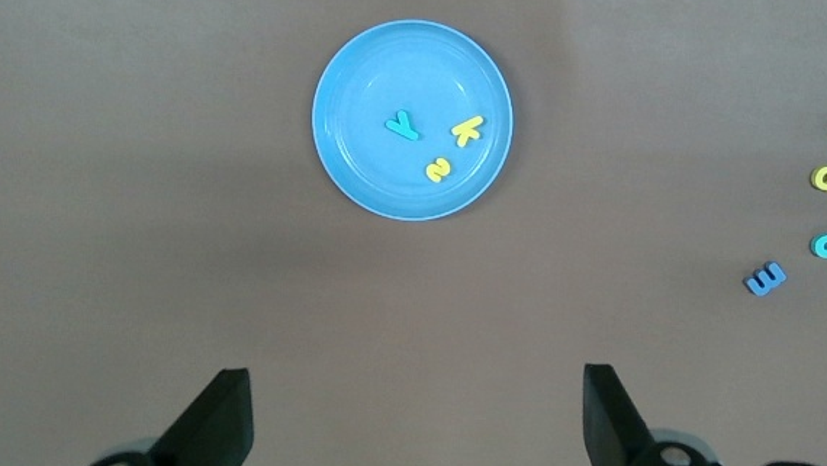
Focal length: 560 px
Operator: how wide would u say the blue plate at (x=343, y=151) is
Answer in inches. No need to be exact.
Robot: About 8 inches.
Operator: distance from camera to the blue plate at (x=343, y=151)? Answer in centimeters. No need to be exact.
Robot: Around 57 centimeters.
